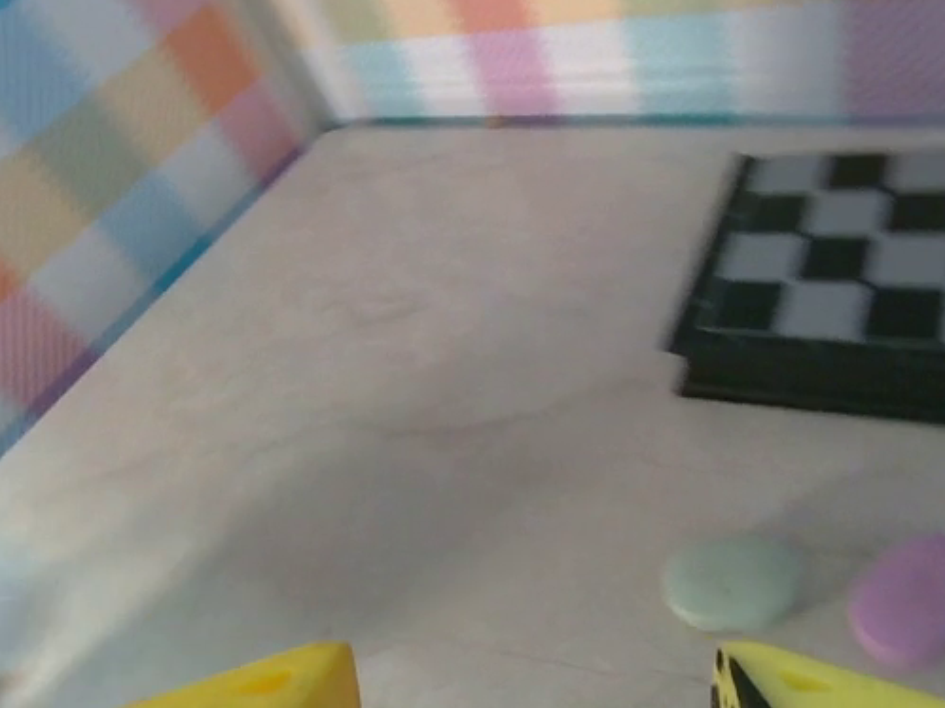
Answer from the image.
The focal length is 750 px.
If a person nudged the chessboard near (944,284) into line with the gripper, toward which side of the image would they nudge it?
left
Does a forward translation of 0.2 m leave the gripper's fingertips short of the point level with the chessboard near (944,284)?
yes
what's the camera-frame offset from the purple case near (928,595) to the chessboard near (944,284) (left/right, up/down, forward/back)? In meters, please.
0.05 m right, 0.14 m up, 0.08 m forward
